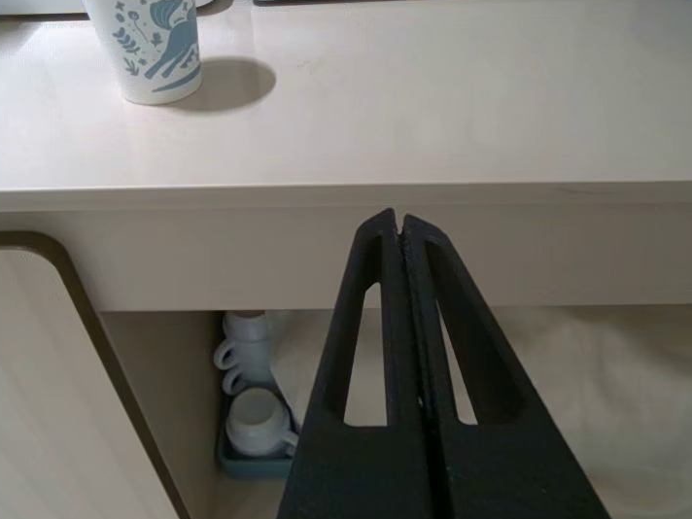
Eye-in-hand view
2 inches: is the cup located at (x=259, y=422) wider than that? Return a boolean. true
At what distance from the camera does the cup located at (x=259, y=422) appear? approx. 27.8 inches
